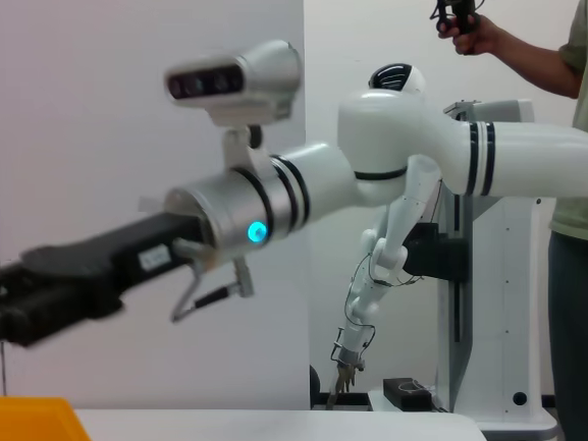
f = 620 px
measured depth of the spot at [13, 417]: 19 inches
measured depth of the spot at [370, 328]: 75 inches
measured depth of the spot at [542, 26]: 101 inches
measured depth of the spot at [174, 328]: 32 inches
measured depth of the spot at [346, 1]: 101 inches
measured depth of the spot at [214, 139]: 31 inches
